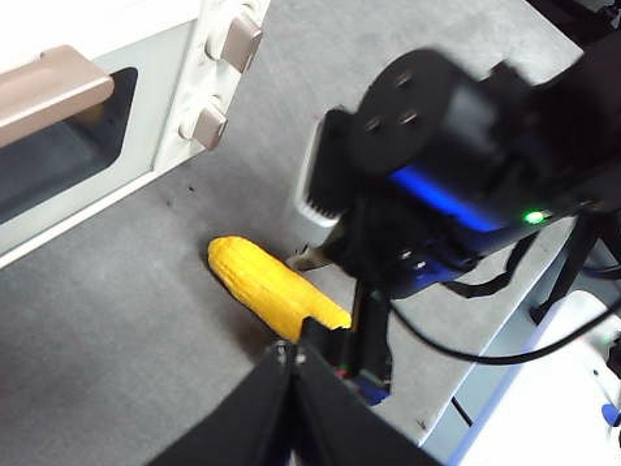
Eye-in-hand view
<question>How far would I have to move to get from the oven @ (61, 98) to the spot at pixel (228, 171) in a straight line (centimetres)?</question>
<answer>27.0 centimeters</answer>
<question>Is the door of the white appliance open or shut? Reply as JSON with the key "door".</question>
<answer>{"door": "shut"}</answer>
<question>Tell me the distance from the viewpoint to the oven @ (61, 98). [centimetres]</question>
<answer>22.3 centimeters</answer>
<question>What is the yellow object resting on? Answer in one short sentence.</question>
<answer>The yellow object is on the grey tabletop.</answer>
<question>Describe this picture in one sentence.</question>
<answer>A black robot arm reaches over a grey surface holding a yellow item that looks like an ear of corn, with a white oven-like appliance at the upper left.</answer>
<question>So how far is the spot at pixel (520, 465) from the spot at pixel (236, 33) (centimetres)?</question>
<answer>36.8 centimeters</answer>
